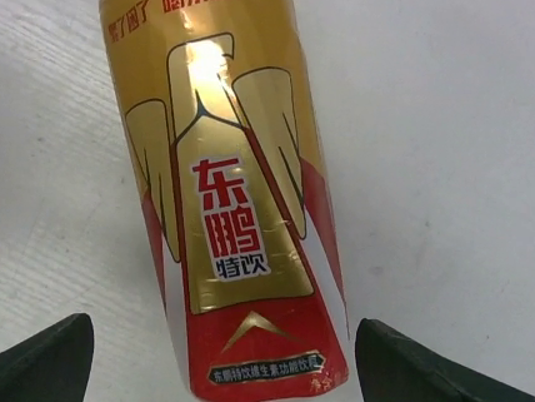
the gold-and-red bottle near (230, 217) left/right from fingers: 0.2 cm right
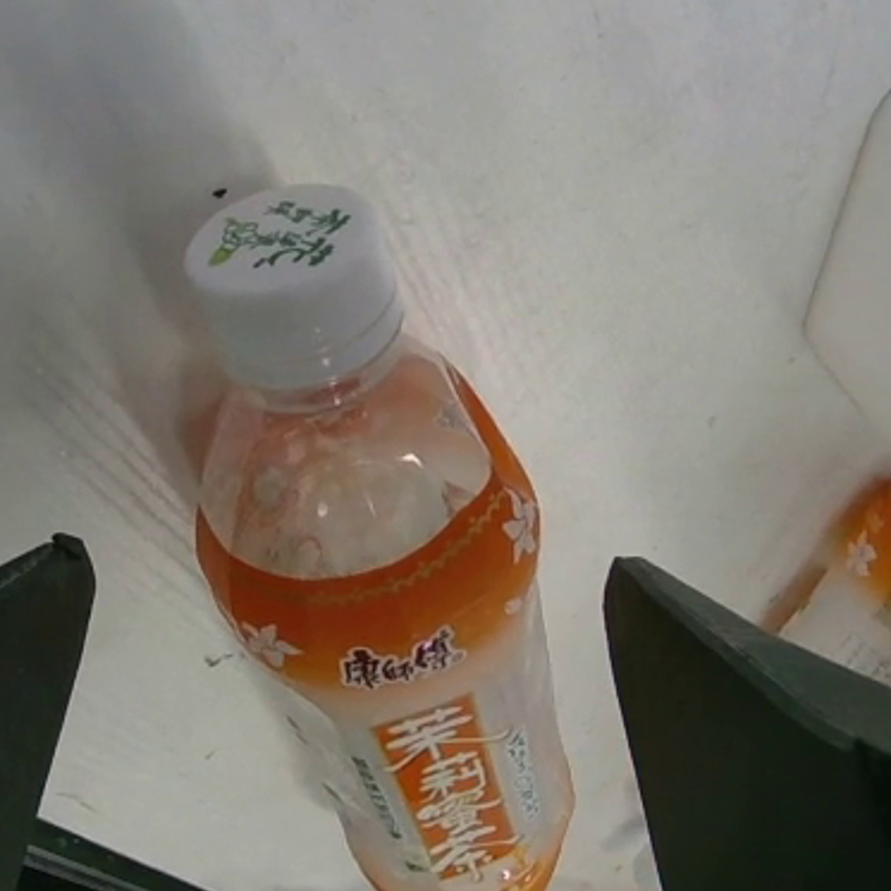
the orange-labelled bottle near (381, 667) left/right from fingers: 0.6 cm right
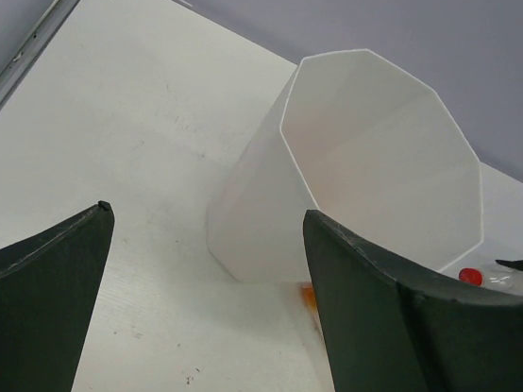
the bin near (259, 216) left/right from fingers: 4.2 cm right
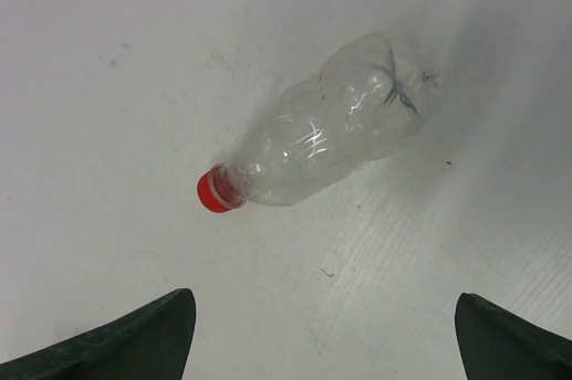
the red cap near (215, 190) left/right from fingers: 7.5 cm left
